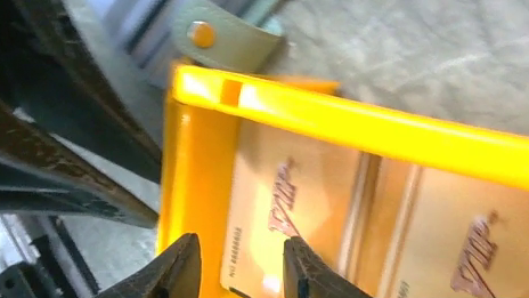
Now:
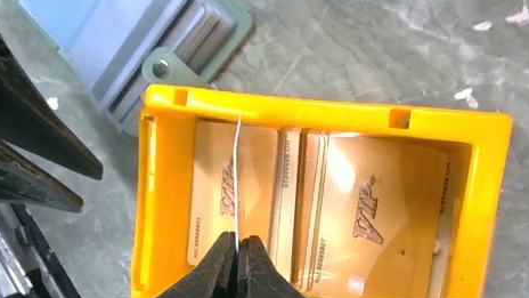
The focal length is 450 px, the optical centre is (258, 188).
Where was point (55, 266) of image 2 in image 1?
[64, 235]
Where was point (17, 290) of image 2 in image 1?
[24, 259]
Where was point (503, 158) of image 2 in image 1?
out of view
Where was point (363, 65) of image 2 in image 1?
[510, 0]
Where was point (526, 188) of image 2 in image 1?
out of view
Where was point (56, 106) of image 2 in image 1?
hidden
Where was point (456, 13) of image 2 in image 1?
out of view
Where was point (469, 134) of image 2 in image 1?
out of view
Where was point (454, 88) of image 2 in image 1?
out of view
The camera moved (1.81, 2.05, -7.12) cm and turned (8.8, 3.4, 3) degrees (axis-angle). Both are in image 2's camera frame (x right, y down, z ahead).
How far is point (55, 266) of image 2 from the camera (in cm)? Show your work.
Match in image 1: (64, 235)
Lens distortion: small
Corrected for the turn = (64, 235) rotated by (-8.8, -3.4, -3) degrees = (30, 321)
Parallax in y = 321 − 266 = 55 px
Pixels from centre = 321 − 188 = 133 px
Depth = (focal length × move down − pixels from centre × move ahead) / parallax = (450 × 2.05 − 133 × (-7.12)) / 55 = (922.5 − (-946.96)) / 55 = 1869.46 / 55 = 34.0 cm
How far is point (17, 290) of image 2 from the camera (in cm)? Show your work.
Match in image 1: (24, 259)
Lens distortion: small
Corrected for the turn = (24, 259) rotated by (-8.8, -3.4, -3) degrees = (-15, 350)
Parallax in y = 350 − 290 = 60 px
Pixels from centre = 350 − 188 = 162 px
Depth = (focal length × move down − pixels from centre × move ahead) / parallax = (450 × 2.05 − 162 × (-7.12)) / 60 = (922.5 − (-1153.44)) / 60 = 2075.94 / 60 = 34.6 cm
